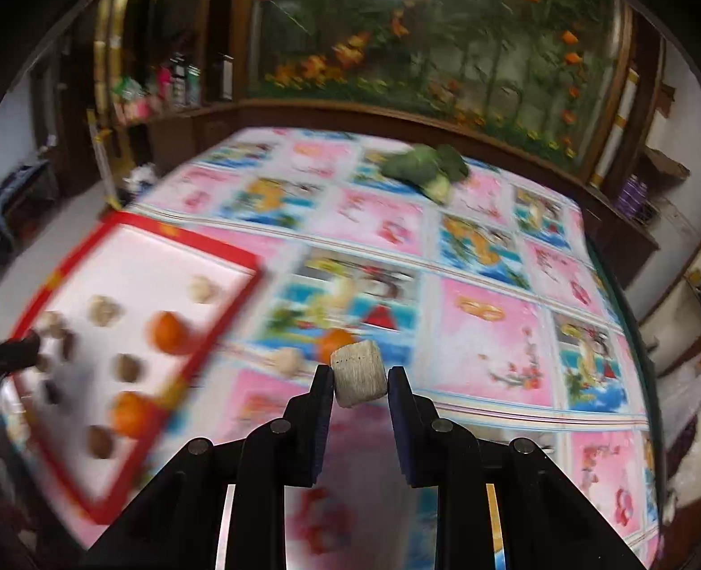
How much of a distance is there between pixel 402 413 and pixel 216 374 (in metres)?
0.15

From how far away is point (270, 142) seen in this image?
1.650 ft

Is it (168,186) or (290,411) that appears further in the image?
(168,186)

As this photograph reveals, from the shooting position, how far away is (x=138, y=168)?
4.470ft

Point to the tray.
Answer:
[51,281]

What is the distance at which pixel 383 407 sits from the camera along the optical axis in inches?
6.99

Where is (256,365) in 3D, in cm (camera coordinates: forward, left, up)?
(19.1, 7.0, -5.9)

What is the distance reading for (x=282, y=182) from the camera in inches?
15.53

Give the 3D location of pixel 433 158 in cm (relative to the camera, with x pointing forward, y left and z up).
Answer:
(38.0, -12.5, 19.6)

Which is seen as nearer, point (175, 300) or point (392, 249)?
point (175, 300)

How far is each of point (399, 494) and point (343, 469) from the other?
0.131 ft

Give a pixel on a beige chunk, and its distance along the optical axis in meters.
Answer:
(359, 374), 0.119 meters

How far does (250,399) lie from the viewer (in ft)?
0.56

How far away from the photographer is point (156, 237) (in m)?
0.27

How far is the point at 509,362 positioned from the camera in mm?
210

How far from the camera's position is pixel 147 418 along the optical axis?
124mm

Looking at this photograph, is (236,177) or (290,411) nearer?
(290,411)

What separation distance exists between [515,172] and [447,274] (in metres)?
1.11

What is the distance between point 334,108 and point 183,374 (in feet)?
4.07
